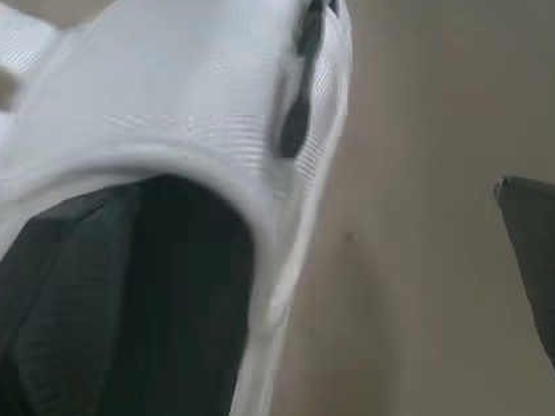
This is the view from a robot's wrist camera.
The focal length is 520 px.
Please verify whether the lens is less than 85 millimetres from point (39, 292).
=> Yes.
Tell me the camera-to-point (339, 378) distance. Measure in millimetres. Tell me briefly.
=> Approximately 127 millimetres.
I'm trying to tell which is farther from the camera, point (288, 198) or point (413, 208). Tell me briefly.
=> Point (413, 208) is further away.
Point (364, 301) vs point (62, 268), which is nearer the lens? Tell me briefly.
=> Point (62, 268) is in front.
